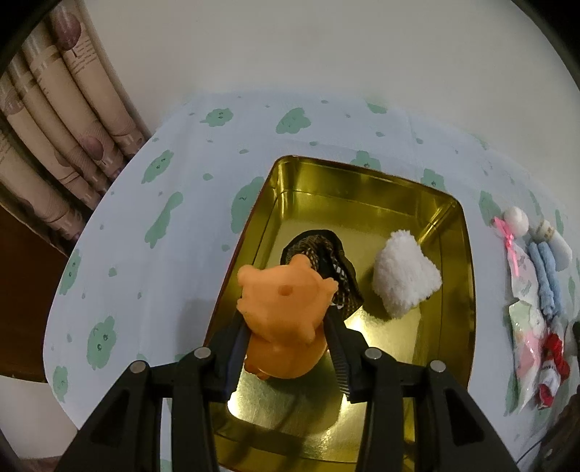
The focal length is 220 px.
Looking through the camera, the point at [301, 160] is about 181mm away.
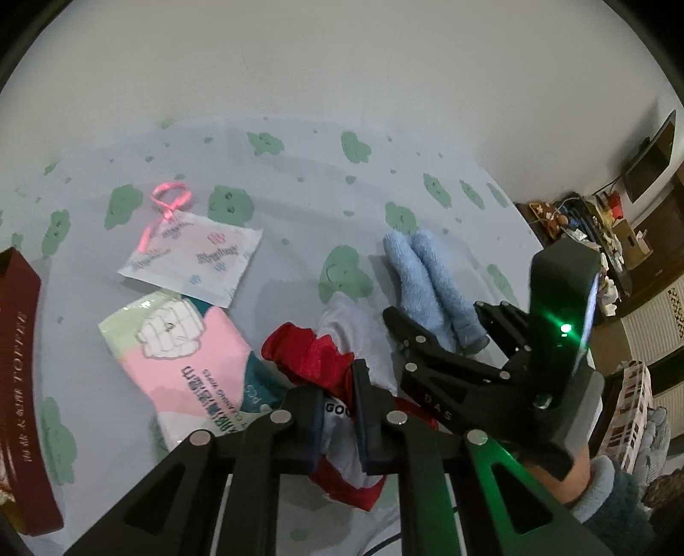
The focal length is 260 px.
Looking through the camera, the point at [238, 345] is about 147mm away.
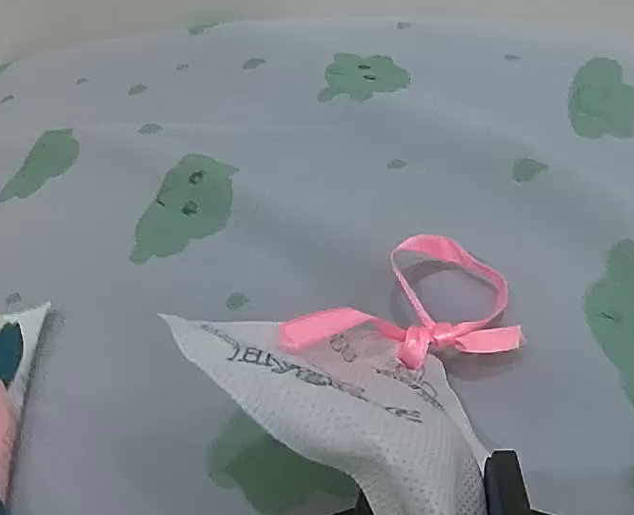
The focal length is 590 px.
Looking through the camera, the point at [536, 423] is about 132mm away.
